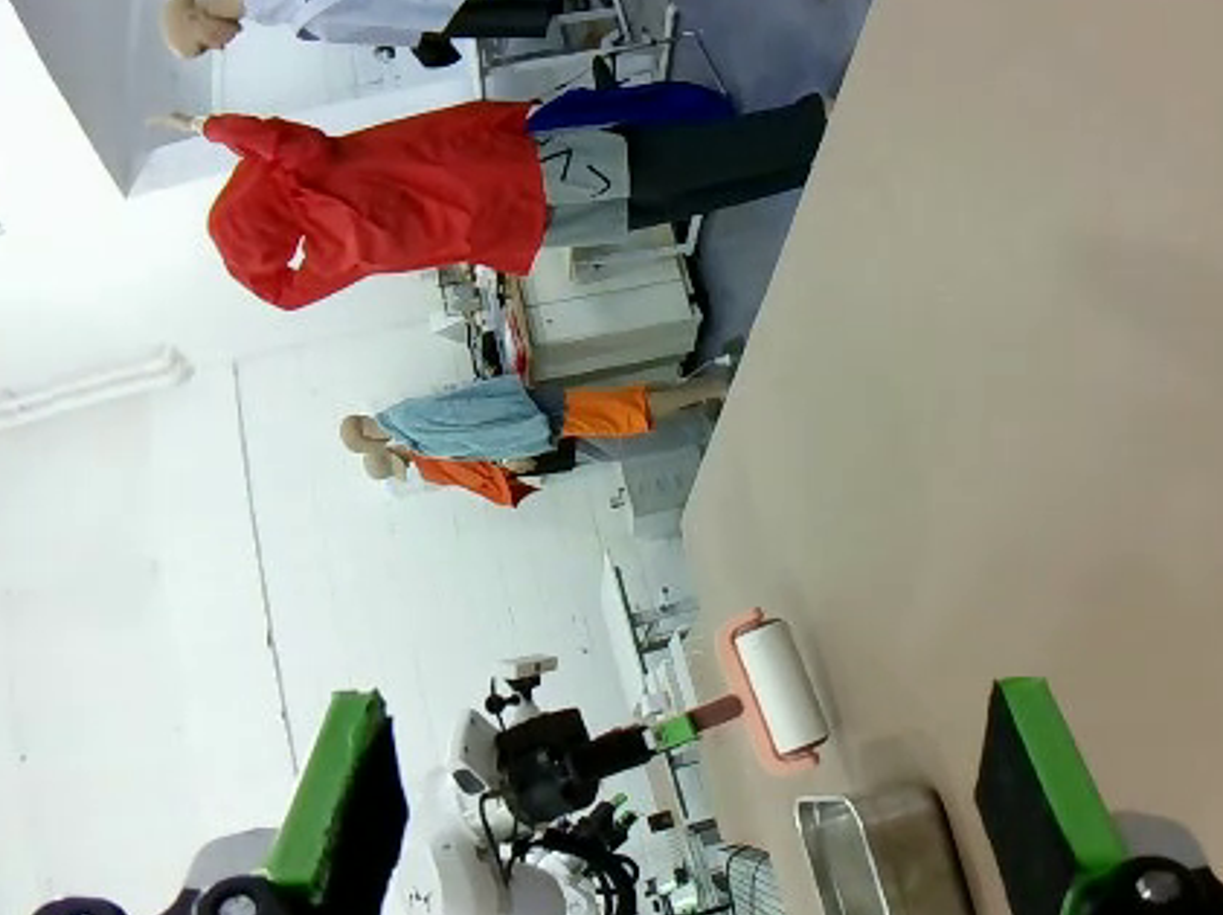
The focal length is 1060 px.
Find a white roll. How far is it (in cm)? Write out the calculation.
Location: (771, 660)
Edges: (758, 628), (805, 747)
Span in the image = sqrt((805 - 758)**2 + (747 - 628)**2) = 128 px
Actual span ~ 10.2 cm
Depth = focal length * actual span / span in the image = 1060 * 10.2 / 128 = 84.5 cm
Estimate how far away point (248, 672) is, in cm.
441.9
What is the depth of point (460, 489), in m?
4.96
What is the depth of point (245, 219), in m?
2.20
